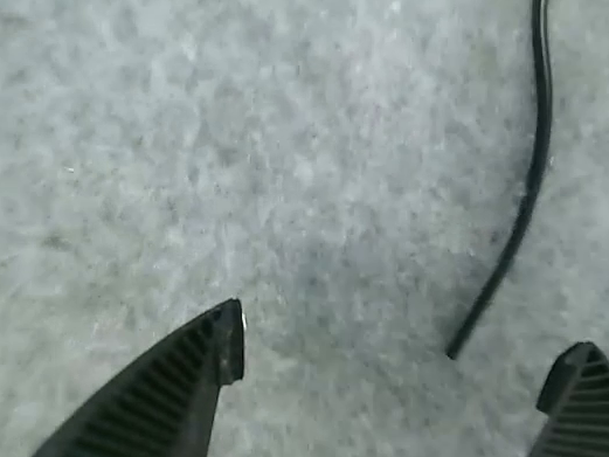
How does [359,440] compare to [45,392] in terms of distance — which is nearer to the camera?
[45,392]

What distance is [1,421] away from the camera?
156 millimetres

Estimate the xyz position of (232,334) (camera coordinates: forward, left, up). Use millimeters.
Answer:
(116, 16, -24)

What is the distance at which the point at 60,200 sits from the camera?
0.499 ft

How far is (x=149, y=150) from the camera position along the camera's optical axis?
0.155 meters

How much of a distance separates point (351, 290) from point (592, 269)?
0.086 meters

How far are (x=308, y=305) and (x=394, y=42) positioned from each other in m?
0.086

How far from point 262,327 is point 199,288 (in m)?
0.024

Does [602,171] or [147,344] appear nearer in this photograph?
[147,344]

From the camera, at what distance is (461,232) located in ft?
0.576

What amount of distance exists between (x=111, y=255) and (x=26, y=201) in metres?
0.028

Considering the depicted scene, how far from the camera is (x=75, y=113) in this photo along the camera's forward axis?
0.492ft

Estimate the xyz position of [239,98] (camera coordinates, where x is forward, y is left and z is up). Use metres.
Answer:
(0.157, 0.020, 0.039)

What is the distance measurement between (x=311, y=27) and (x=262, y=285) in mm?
80

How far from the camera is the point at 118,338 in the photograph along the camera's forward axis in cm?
15.9

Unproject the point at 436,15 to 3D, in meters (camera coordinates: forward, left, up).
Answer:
(0.164, -0.041, 0.065)

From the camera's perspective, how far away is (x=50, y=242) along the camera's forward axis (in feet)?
0.501

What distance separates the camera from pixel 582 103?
0.178m

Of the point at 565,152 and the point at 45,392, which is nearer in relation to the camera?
the point at 45,392

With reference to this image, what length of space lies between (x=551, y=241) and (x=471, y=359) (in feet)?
0.159

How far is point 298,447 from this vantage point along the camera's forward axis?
0.173 meters
